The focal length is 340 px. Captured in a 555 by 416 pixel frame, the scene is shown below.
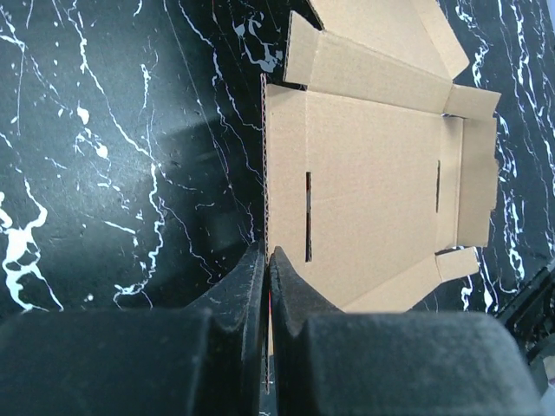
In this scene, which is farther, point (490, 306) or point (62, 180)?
point (490, 306)

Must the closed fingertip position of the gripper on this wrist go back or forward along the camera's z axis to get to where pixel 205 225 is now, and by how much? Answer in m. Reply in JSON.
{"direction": "forward", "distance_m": 0.070}

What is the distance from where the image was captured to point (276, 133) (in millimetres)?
153

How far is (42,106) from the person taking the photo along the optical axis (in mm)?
180

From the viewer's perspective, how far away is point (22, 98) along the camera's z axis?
0.577 feet

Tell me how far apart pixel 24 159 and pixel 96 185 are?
0.117 feet

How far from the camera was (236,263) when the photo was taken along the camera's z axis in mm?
228

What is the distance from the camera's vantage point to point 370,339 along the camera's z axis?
3.2cm

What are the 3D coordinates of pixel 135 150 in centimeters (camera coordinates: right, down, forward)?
(-8.1, -3.6, 20.2)

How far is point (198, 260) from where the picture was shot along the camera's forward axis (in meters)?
0.216

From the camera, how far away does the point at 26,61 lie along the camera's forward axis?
17.8 centimetres

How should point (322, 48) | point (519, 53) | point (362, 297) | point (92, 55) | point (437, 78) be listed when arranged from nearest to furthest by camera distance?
point (322, 48)
point (92, 55)
point (362, 297)
point (437, 78)
point (519, 53)

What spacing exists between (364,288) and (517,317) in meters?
0.281

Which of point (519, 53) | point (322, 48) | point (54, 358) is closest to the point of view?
point (54, 358)

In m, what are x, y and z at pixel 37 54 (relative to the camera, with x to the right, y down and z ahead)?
(-0.126, -0.084, 0.181)

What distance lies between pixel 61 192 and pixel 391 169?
0.213m

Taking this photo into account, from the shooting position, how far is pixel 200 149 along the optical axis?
0.222 meters

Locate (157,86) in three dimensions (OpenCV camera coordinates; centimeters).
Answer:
(-7.1, -7.7, 21.1)

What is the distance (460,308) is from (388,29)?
279 millimetres

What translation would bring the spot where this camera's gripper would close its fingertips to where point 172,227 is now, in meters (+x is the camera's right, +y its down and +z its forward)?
(-0.059, -0.008, 0.060)

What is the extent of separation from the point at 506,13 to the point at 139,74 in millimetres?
488

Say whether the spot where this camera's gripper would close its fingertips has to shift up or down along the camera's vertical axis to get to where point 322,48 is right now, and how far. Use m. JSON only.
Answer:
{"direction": "up", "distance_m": 0.099}

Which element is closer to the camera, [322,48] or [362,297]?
[322,48]

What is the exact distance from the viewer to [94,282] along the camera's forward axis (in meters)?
0.186

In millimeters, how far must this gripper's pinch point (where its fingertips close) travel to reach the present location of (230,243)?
82

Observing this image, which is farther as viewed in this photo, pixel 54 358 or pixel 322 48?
pixel 322 48

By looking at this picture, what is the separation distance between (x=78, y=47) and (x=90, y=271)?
127 mm
